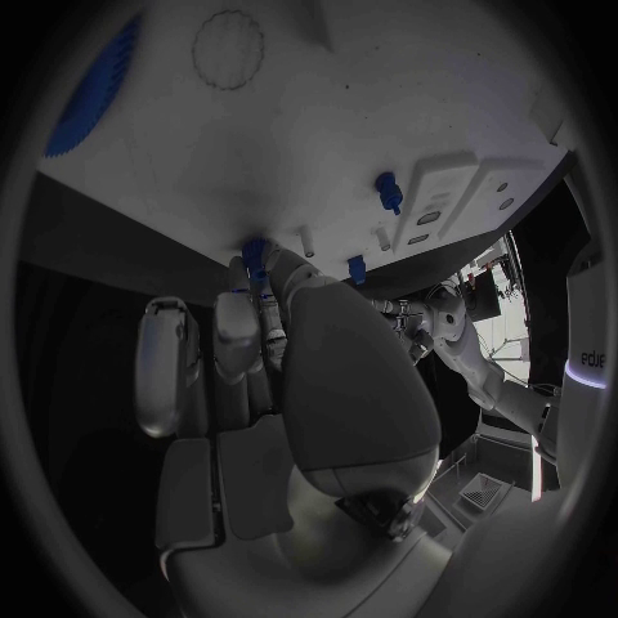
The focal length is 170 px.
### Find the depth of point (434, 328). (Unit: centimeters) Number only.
30.1

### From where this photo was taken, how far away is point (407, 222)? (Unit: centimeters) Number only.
13.0

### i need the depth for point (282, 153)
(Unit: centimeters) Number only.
6.9

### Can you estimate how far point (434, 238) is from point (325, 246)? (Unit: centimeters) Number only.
15.3

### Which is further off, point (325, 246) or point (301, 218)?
point (325, 246)

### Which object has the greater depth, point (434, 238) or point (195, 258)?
point (434, 238)

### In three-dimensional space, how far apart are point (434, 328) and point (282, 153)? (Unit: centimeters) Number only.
37.8

